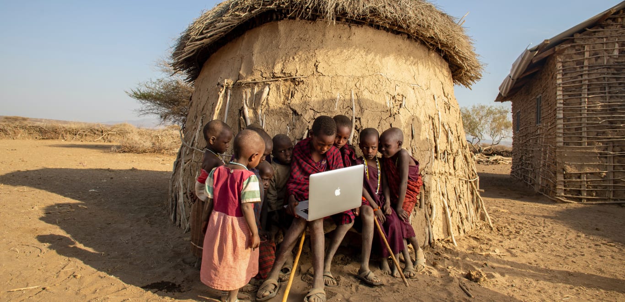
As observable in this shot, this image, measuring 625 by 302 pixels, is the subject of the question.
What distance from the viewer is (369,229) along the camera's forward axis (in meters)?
2.96

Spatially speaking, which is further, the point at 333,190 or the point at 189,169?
the point at 189,169

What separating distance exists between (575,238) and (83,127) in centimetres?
2429

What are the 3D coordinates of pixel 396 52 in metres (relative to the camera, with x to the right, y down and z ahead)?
(1.06, -1.24, 4.17)

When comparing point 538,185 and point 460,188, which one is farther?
point 538,185

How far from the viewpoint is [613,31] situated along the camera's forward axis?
21.5 ft

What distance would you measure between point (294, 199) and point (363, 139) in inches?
37.3

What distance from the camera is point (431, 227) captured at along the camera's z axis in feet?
12.6

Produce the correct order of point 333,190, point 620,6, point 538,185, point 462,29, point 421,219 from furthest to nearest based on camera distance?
point 538,185, point 620,6, point 462,29, point 421,219, point 333,190

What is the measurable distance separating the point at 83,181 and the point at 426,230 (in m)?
6.76

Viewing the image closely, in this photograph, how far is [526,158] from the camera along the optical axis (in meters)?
9.64

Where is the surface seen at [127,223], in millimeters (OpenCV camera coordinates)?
(-2440, 964, 4344)

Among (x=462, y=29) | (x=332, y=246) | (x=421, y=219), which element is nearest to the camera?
(x=332, y=246)

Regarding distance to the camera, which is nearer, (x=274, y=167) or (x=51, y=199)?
(x=274, y=167)

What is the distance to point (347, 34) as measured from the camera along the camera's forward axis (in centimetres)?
397

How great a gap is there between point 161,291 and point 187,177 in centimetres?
189

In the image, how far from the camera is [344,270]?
3123 mm

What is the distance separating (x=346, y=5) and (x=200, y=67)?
2.65 metres

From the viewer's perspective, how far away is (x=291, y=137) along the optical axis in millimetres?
3715

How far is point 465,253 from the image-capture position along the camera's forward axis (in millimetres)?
3680

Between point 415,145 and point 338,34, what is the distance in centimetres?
163

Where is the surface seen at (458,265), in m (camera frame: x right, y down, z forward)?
(1.50, 1.17, 3.37)

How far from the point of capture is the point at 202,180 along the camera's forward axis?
2.72 meters
